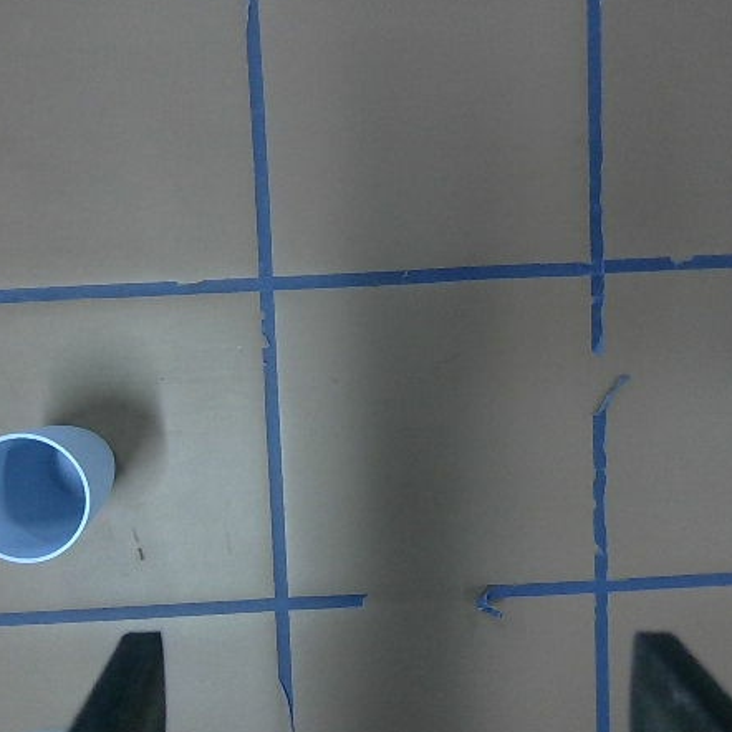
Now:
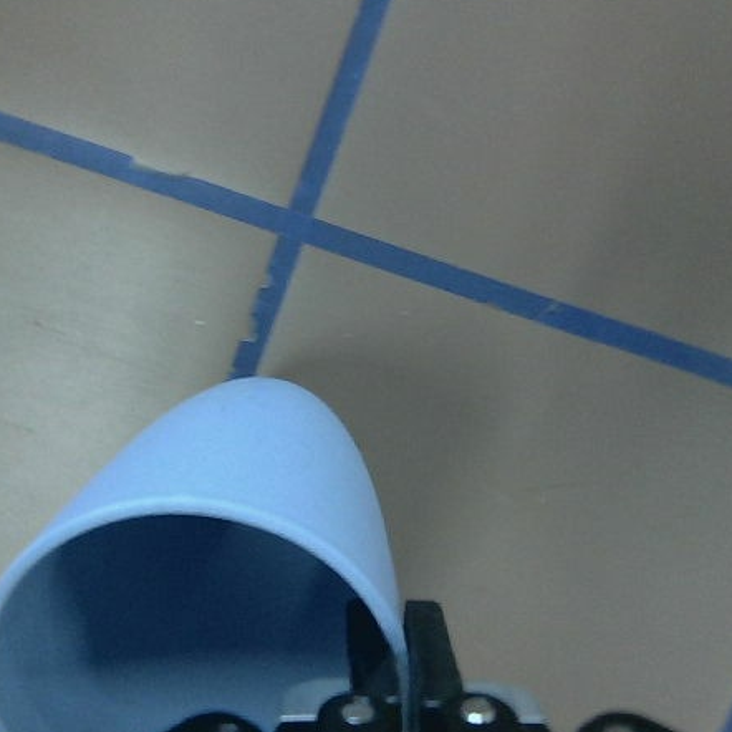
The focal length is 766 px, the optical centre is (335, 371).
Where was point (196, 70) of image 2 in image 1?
[189, 228]
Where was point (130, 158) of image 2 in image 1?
[175, 282]
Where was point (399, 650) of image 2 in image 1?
on the gripper
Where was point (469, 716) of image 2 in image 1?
on the gripper
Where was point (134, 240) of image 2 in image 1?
[193, 320]
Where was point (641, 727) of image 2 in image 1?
on the gripper
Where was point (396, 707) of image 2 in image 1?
on the gripper
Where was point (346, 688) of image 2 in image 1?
on the gripper
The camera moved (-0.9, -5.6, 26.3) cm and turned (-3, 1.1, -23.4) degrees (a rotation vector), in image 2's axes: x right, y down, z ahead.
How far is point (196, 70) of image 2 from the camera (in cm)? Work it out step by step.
Match in image 1: (189, 228)
Lens distortion: small
Corrected for the turn = (189, 228) rotated by (3, -1.1, 23.4) degrees = (250, 136)
Disparity in y = 136 - 70 = 66 px
Pixels from centre = 136 - 371 = -235 px
Depth = (focal length × move down - pixels from centre × move ahead) / disparity = (766 × (-5.6) - (-235) × 26.3) / 66 = (-4289.6 - (-6180.5)) / 66 = 1890.9 / 66 = 28.7 cm
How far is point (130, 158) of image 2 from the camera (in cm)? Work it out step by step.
Match in image 1: (175, 282)
Lens distortion: small
Corrected for the turn = (175, 282) rotated by (3, -1.1, 23.4) degrees = (216, 182)
Disparity in x = 216 - 130 = 86 px
Pixels from centre = 216 - 335 = -119 px
Depth = (focal length × move right - pixels from centre × move ahead) / disparity = (766 × (-0.9) - (-119) × 26.3) / 86 = (-689.4 - (-3129.7)) / 86 = 2440.3 / 86 = 28.4 cm
